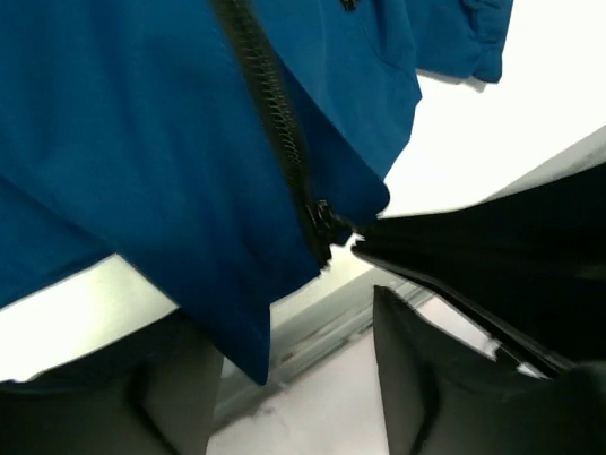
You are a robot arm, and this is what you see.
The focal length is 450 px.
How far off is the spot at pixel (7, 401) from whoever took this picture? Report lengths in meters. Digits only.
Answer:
0.044
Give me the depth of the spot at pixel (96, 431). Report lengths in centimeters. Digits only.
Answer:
6.0
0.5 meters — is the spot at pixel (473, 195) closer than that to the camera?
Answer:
Yes
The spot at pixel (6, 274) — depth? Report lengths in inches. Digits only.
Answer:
8.9
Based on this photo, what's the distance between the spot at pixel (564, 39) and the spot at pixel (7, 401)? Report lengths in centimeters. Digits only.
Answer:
54.5
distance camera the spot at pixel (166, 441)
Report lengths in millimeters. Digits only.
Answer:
87
